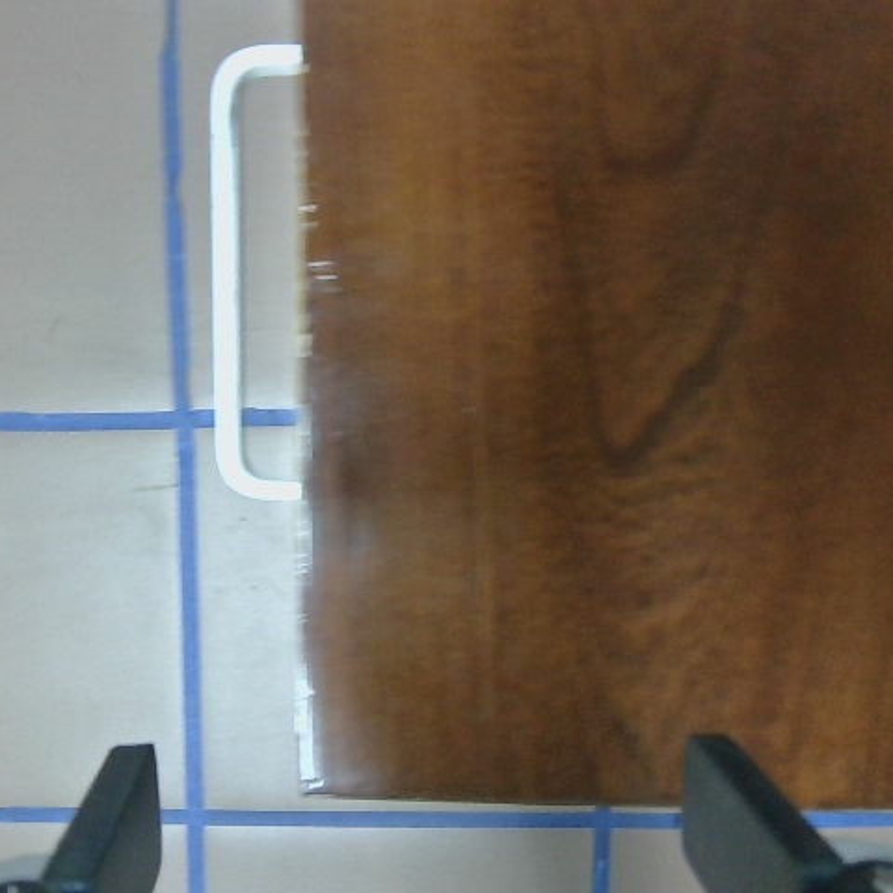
With the gripper as reference, the white handle sits to the left.
Projected onto the approach axis, the distance from the fingertips to the white handle comes to 33 cm.
For the jaws to point directly at the white handle, the camera frame direction is up.
